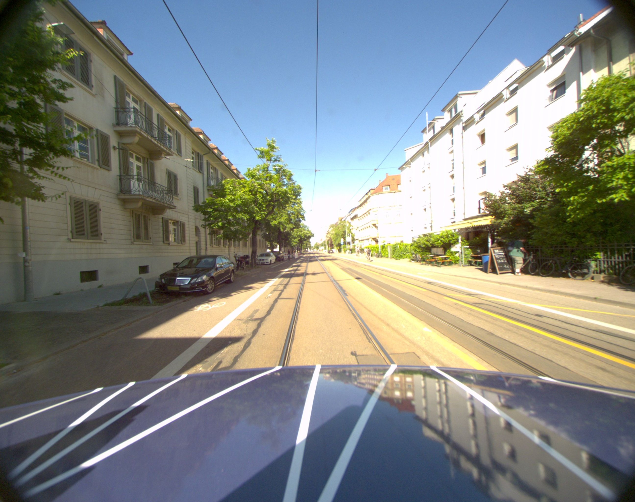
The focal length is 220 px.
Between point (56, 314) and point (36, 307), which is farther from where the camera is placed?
point (36, 307)

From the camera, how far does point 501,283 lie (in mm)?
9683

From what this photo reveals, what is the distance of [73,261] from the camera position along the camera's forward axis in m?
8.84

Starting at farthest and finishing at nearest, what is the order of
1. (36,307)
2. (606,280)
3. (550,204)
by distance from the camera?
(550,204) > (606,280) > (36,307)

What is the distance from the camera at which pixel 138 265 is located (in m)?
12.1

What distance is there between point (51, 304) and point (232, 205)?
8.48m

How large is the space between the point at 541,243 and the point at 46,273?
20014 mm

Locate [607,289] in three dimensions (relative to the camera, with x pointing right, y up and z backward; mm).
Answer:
(9808, -1207, -7570)

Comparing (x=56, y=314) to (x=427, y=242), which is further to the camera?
(x=427, y=242)

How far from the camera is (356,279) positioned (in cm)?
1202

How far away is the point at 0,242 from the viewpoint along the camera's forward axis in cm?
679

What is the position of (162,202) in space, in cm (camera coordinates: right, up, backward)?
(-996, 325, -1423)

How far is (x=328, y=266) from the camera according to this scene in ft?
68.9

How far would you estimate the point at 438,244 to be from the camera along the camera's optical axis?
17421 millimetres

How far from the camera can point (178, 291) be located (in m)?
7.74

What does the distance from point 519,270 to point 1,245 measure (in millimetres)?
19632

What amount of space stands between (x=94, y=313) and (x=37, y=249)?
3943 millimetres

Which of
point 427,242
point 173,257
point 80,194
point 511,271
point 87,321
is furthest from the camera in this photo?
point 427,242

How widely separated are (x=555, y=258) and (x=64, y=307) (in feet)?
61.8

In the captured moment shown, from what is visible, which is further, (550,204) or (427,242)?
(427,242)

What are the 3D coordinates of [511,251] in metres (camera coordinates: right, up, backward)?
(9.39, 0.09, -10.86)

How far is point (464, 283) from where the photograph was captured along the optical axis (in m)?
10.3

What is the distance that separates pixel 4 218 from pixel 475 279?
18442 mm
